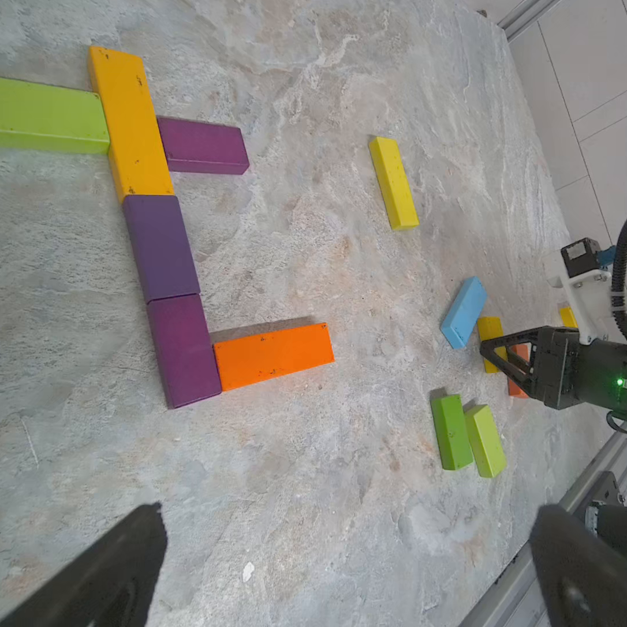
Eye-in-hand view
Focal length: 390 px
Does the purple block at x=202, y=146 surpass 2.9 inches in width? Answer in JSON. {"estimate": false}
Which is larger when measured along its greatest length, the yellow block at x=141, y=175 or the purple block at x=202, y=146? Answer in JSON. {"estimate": "yellow block"}
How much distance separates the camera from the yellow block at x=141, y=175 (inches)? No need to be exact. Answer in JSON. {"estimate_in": 9}
